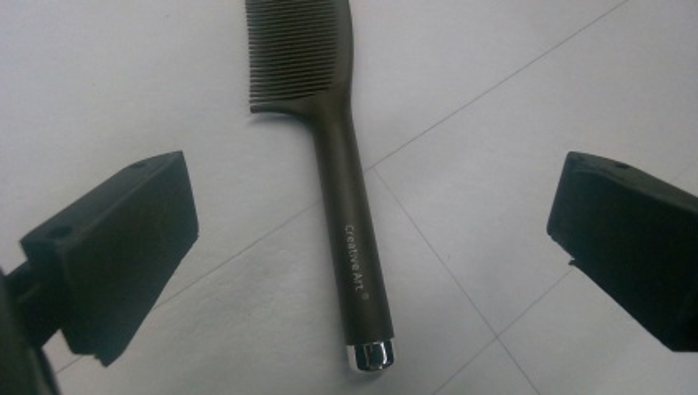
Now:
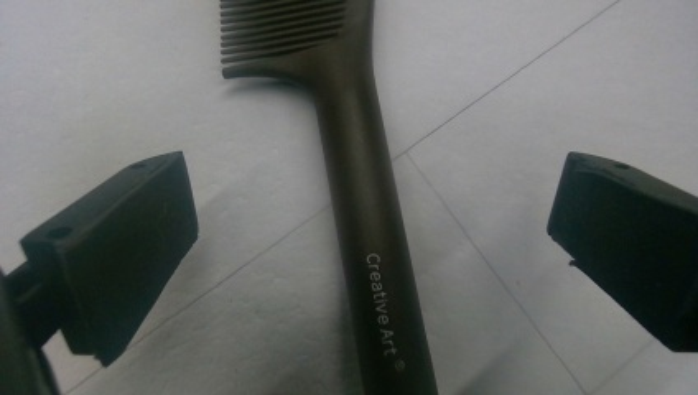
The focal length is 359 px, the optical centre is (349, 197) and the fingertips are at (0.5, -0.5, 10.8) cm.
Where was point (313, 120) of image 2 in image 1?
[311, 143]
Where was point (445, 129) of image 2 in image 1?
[408, 147]
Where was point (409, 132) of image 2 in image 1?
[376, 153]
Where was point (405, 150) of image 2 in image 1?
[373, 165]
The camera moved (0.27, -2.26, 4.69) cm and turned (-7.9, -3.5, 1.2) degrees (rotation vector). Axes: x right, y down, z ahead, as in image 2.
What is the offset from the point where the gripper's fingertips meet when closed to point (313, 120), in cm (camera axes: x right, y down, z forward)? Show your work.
Match in image 1: (311, 143)
Lens distortion: small
Without the rotation = (311, 143) rotated by (7.9, 3.5, -1.2) degrees = (331, 92)
Disparity in y = 92 - 120 = -28 px
Pixels from centre = 92 - 197 = -105 px
Depth = (focal length * move down - pixels from centre * move ahead) / disparity = (359 * (-2.26) - (-105) * 4.69) / (-28) = (-811.34 - (-492.45)) / (-28) = -318.89 / (-28) = 11.4 cm
Right of the camera = (x - centre x) * depth / focal length = (313 - 349) * 11.4 / 359 = -1.1 cm
Down from the camera = (y - centre y) * depth / focal length = (120 - 197) * 11.4 / 359 = -2.4 cm
From the fingertips = (right, down, depth) - fingertips = (-1.1, -2.4, 11.4) - (0.5, -0.5, 10.8) = (-1.6, -1.9, 0.6) cm
Would closing now pinch that exact spot? maybe
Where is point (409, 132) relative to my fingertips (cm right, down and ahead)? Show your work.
Match in image 1: (376, 153)
Lens distortion: small
Without the rotation = (376, 153) rotated by (7.9, 3.5, -1.2) degrees = (398, 100)
Disparity in y = 100 - 132 = -32 px
Pixels from centre = 100 - 197 = -97 px
Depth = (focal length * move down - pixels from centre * move ahead) / disparity = (359 * (-2.26) - (-97) * 4.69) / (-32) = (-811.34 - (-454.93)) / (-32) = -356.41 / (-32) = 11.1 cm
Right of the camera = (x - centre x) * depth / focal length = (409 - 349) * 11.1 / 359 = 1.9 cm
Down from the camera = (y - centre y) * depth / focal length = (132 - 197) * 11.1 / 359 = -2.0 cm
From the fingertips = (right, down, depth) - fingertips = (1.9, -2.0, 11.1) - (0.5, -0.5, 10.8) = (1.4, -1.5, 0.3) cm
Would closing now pinch that exact spot? maybe
